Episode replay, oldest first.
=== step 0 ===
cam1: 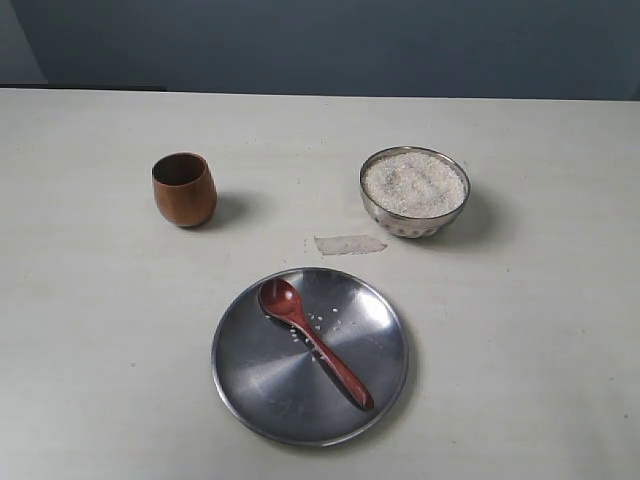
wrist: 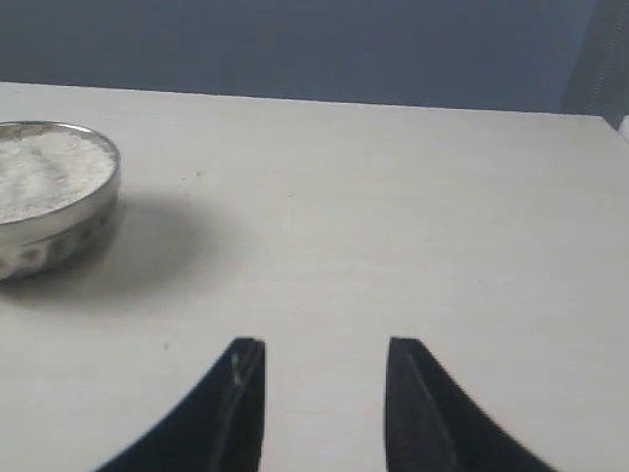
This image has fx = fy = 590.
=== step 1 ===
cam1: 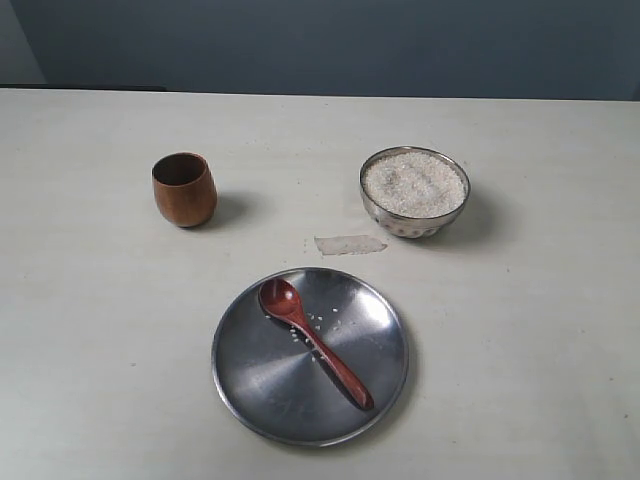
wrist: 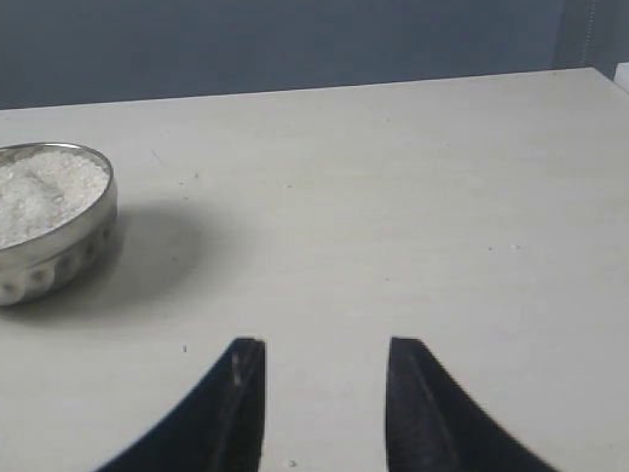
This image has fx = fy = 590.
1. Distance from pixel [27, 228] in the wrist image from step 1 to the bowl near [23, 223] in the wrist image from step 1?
6 mm.
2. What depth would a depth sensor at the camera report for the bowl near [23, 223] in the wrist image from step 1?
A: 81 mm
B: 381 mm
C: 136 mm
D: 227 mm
B
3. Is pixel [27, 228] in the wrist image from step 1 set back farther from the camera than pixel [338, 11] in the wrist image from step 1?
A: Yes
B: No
B
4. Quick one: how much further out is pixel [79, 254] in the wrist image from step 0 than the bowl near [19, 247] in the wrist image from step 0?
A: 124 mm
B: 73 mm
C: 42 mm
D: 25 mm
B
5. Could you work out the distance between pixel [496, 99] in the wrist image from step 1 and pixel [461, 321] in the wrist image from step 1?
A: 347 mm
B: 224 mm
A
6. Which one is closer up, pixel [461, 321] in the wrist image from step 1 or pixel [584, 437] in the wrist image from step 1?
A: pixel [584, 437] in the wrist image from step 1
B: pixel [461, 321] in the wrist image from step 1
A
